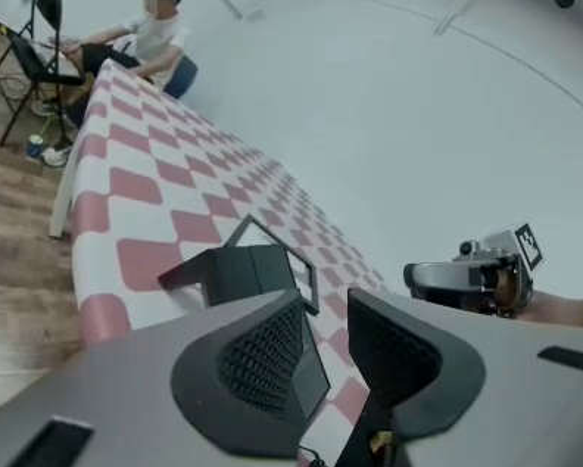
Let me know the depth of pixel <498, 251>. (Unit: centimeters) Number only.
20
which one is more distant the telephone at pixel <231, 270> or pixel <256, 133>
pixel <256, 133>
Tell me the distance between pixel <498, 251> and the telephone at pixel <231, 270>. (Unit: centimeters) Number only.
28
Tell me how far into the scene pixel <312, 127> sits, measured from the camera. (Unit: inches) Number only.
47
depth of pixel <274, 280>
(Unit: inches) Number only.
10
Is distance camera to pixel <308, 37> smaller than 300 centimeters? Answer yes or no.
yes
